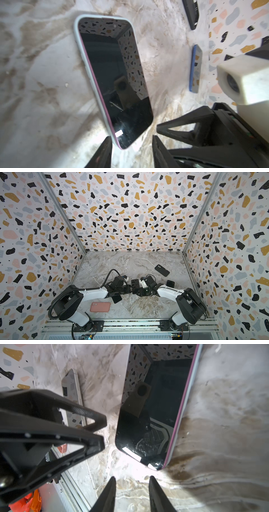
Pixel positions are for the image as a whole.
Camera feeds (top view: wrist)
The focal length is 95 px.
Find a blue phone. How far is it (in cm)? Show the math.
Pixel: (196, 68)
Endpoints: (193, 92), (198, 45)
Size in pixels = √((198 - 193)² + (92 - 45)²) = 47 px
True size ≈ 14.9 cm
Distance = focal length · true size / size in pixels = 95 · 14.9 / 47 = 30.1 cm
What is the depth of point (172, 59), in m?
0.226
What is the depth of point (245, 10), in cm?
39.9
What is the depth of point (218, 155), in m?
0.091
